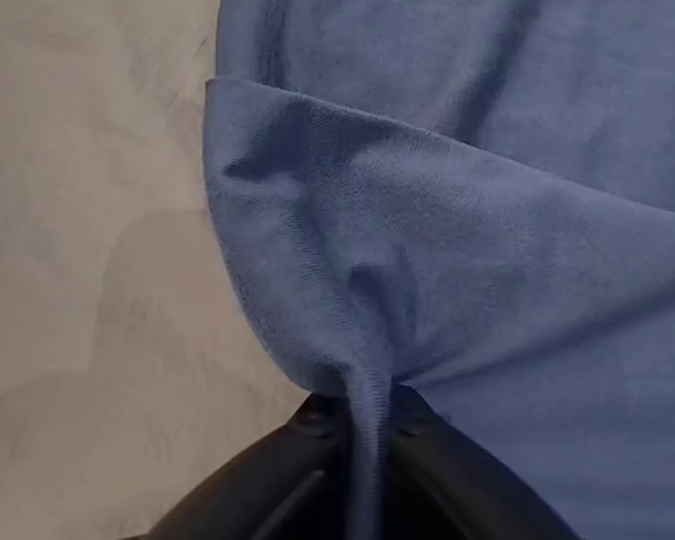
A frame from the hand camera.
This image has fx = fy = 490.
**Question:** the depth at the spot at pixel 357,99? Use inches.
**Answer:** approximately 5.6 inches

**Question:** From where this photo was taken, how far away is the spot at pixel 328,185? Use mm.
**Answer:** approximately 130 millimeters

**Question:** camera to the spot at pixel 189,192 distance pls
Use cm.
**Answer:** approximately 12.8 centimeters

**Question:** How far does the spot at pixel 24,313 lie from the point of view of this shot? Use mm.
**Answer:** approximately 115 millimeters

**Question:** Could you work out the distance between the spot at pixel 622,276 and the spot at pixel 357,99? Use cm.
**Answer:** approximately 9.5 centimeters

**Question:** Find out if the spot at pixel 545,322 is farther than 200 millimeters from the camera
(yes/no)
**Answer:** no

